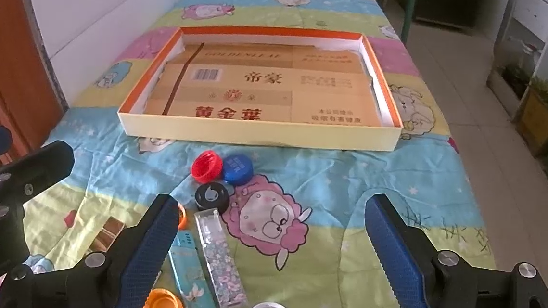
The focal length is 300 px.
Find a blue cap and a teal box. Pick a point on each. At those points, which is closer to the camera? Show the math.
Blue cap: pixel (237, 166), depth ≈ 26.6 cm
Teal box: pixel (184, 259), depth ≈ 19.8 cm
Depths: 19.8 < 26.6
Closer to the camera: teal box
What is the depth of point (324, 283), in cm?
19.4
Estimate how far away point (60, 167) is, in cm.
11.4
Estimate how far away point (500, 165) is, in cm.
92.8
